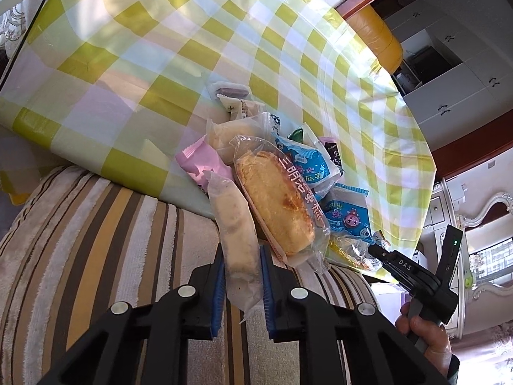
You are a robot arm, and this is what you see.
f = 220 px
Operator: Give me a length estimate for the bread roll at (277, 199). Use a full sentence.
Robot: In the real world, the longest dimension of the bread roll at (277, 199) is about 9.4 cm.
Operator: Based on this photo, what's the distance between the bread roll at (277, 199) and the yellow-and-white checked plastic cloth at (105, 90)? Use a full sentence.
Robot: The bread roll at (277, 199) and the yellow-and-white checked plastic cloth at (105, 90) are 19.8 cm apart.
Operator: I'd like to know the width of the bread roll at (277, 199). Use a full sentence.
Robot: The physical width of the bread roll at (277, 199) comes out to 3.8 cm.
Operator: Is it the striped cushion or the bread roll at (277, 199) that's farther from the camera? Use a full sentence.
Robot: In terms of distance to the camera, between the striped cushion and the bread roll at (277, 199) the larger belongs to the bread roll.
